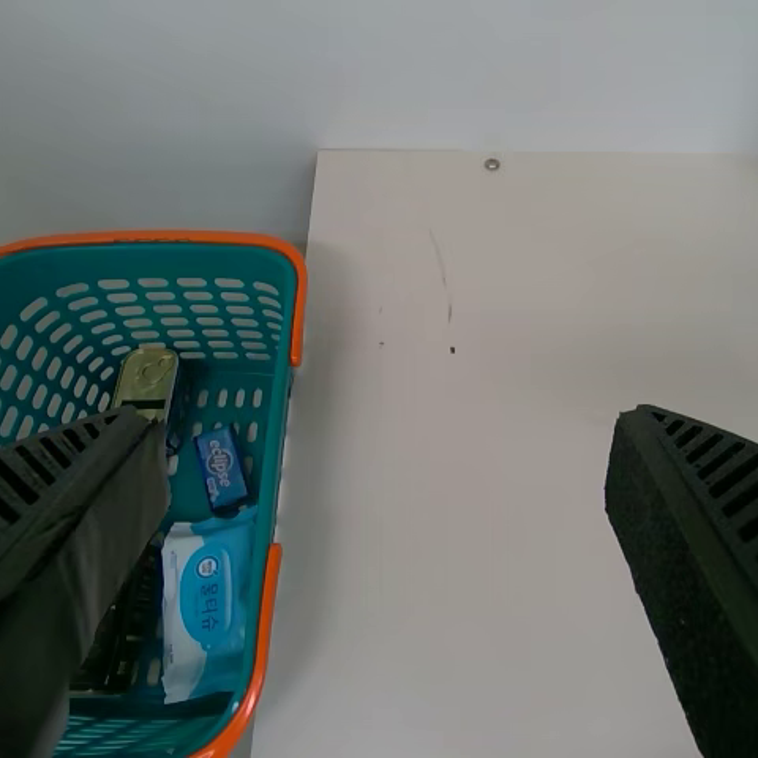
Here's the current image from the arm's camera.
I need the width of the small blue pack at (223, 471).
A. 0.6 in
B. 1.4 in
B. 1.4 in
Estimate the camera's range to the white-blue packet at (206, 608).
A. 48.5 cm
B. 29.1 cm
A. 48.5 cm
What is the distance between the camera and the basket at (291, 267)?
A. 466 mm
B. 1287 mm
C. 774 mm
A. 466 mm
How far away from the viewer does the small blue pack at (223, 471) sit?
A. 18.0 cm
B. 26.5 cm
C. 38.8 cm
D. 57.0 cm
D. 57.0 cm
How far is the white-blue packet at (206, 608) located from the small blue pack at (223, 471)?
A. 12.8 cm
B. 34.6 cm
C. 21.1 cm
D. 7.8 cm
A. 12.8 cm
